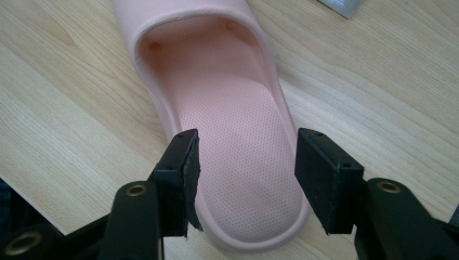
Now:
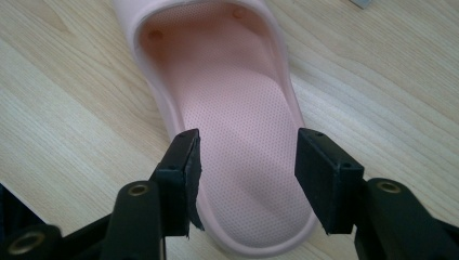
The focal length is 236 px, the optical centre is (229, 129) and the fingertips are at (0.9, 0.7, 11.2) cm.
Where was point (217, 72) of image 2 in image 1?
[211, 79]
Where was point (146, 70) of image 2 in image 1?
[146, 78]
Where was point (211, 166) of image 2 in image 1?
[208, 167]
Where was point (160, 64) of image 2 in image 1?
[159, 73]
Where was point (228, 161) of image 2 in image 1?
[225, 163]
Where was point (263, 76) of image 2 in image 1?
[255, 82]
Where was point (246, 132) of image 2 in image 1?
[239, 134]
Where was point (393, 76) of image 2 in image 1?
[378, 80]
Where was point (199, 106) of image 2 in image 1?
[195, 111]
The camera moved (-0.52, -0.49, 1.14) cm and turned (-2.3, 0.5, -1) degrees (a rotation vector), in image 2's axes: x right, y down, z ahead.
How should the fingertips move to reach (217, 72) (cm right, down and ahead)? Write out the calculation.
Same point in image 1: (211, 79)
Lens distortion: small
With the camera's turn undone = (211, 79) rotated by (2.3, -0.5, 1) degrees = (210, 69)
Disparity in x = 210 - 217 = -7 px, too small to triangulate
Depth by eye ~ 16.5 cm
Right of the camera = (x - centre x) * depth / focal length = (217 - 229) * 16.5 / 236 = -0.8 cm
Down from the camera = (y - centre y) * depth / focal length = (72 - 129) * 16.5 / 236 = -4.0 cm
From the fingertips = (right, down, depth) - fingertips = (-0.8, -4.0, 16.5) - (0.9, 0.7, 11.2) = (-1.7, -4.7, 5.3) cm
Between the fingers? no
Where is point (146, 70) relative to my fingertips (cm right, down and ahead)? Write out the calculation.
Same point in image 1: (146, 78)
Lens distortion: small
With the camera's turn undone = (146, 78) rotated by (2.3, -0.5, 1) degrees = (144, 66)
Disparity in y = 66 - 70 = -4 px, too small to triangulate
Depth by eye ~ 12.8 cm
Right of the camera = (x - centre x) * depth / focal length = (146 - 229) * 12.8 / 236 = -4.5 cm
Down from the camera = (y - centre y) * depth / focal length = (70 - 129) * 12.8 / 236 = -3.2 cm
From the fingertips = (right, down, depth) - fingertips = (-4.5, -3.2, 12.8) - (0.9, 0.7, 11.2) = (-5.4, -3.9, 1.6) cm
Between the fingers? no
